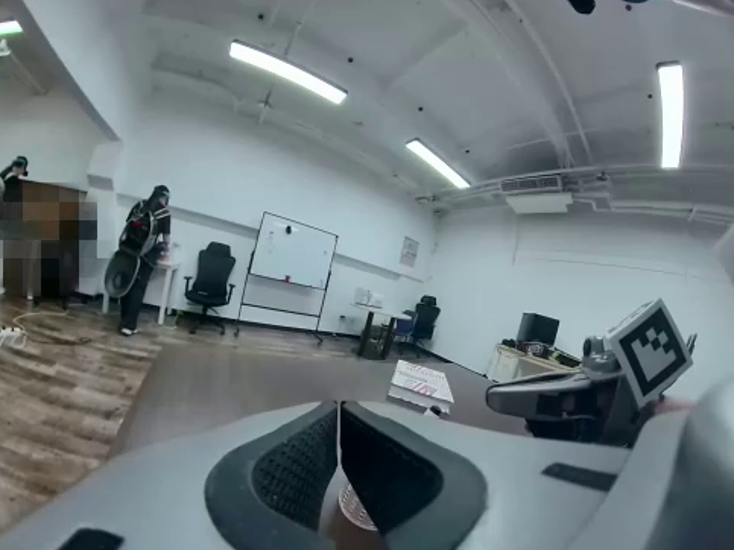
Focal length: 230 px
What's the range from the camera to the whiteboard at (x=294, y=251) (m)? Answer in JSON.
=> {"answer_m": 3.27}
Would you mind estimating how wide the whiteboard at (x=294, y=251) is (m)? Answer in JSON.
=> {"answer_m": 1.14}
